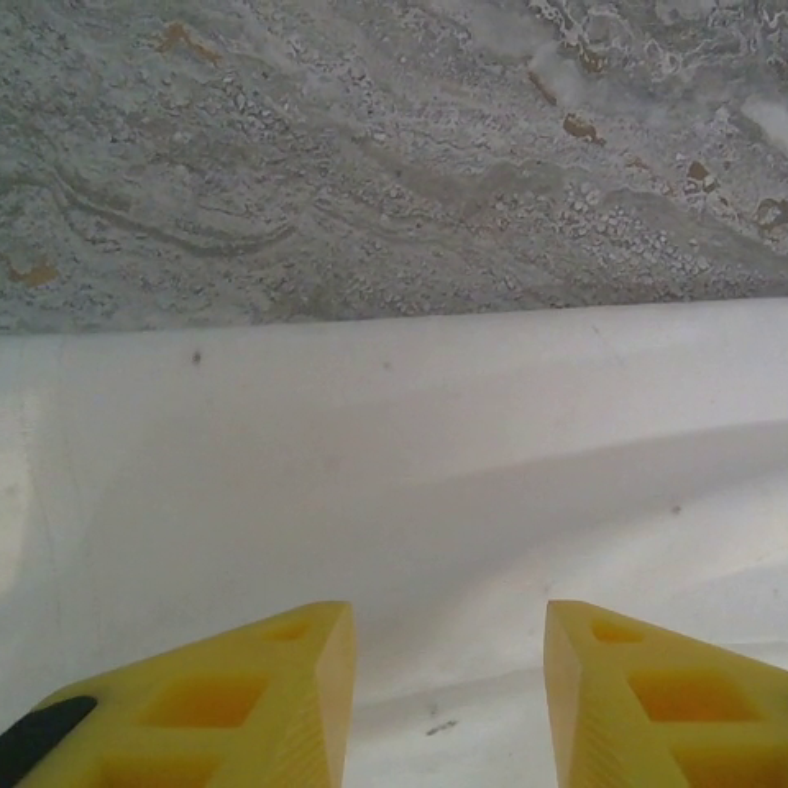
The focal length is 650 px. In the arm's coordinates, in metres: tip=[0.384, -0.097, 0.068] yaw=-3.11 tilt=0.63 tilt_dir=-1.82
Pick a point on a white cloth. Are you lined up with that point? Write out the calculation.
White cloth: at (480, 445)
Where the gripper would land, going straight down: (409, 595)
Error right in the picture ≈ 0.016 m
Error up in the picture ≈ 0.032 m
Picture right, in the arm's axes = (cos(yaw), sin(yaw)) = (cos(-3.11), sin(-3.11)) = (-1.000, -0.032)
Picture up, in the arm's axes = (-sin(yaw), cos(yaw)) = (0.032, -1.000)
Move = error right · picture right + error up · picture up = 0.016 · (-1.000, -0.032) + 0.032 · (0.032, -1.000) = (-0.015, -0.033) m
Target = tip + move = (0.384, -0.097) + (-0.015, -0.033) = (0.369, -0.130) m
Distance to move = √((-0.015)² + (-0.033)²) = 0.036 m
Lined up (within 0.02 m)? 0.036 ≥ 0.02, so no
